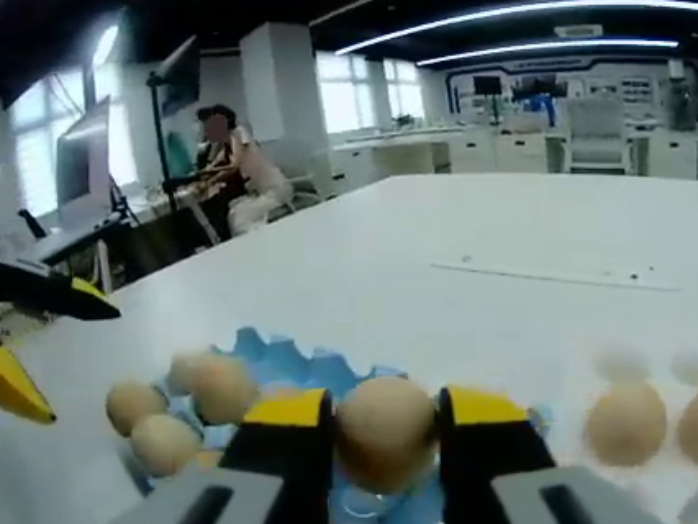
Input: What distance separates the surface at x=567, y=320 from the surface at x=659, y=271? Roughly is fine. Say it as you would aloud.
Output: One hundred ninety-eight millimetres.
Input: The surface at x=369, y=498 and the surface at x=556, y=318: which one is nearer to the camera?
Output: The surface at x=369, y=498.
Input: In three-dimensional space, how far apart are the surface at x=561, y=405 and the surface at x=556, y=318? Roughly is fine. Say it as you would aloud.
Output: One hundred twenty-four millimetres.
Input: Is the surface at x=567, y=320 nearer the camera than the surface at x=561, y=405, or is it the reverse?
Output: The surface at x=561, y=405.
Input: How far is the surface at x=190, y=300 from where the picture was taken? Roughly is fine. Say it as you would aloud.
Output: Four hundred sixty-three millimetres.
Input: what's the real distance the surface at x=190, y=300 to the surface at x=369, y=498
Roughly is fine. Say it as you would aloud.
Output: Four hundred one millimetres.
